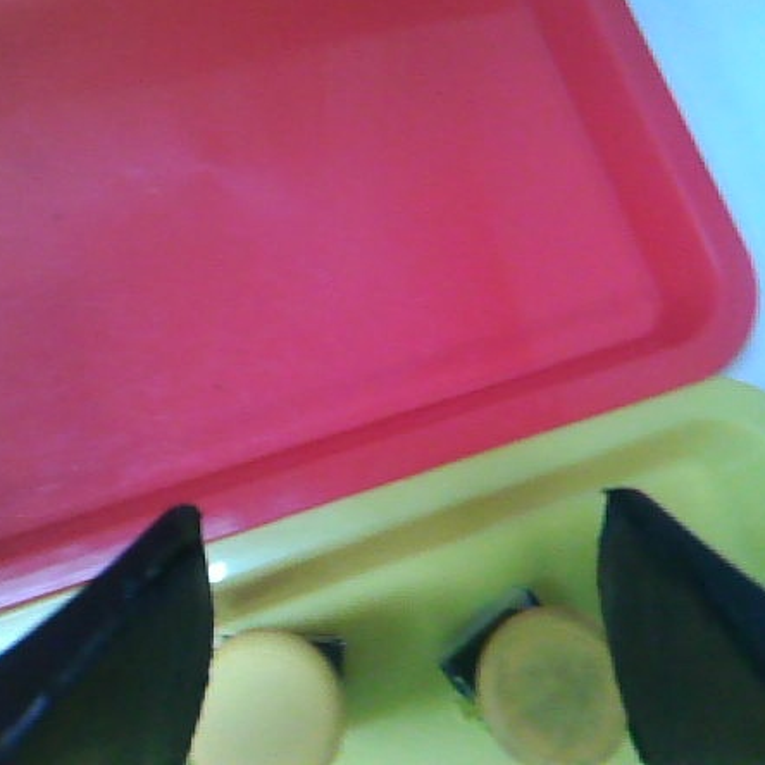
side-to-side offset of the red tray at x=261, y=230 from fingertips Something like 55 mm left.
